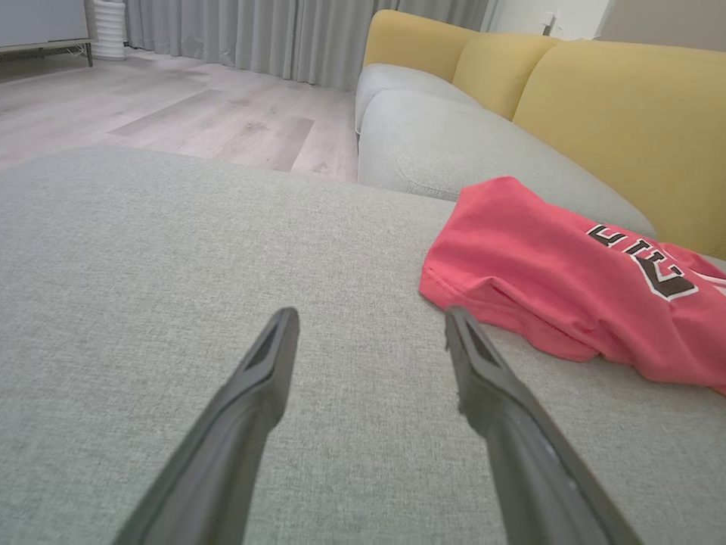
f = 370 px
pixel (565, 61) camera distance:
124.8 cm
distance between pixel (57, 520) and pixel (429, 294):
21.9 cm
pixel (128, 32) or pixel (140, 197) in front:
pixel (140, 197)
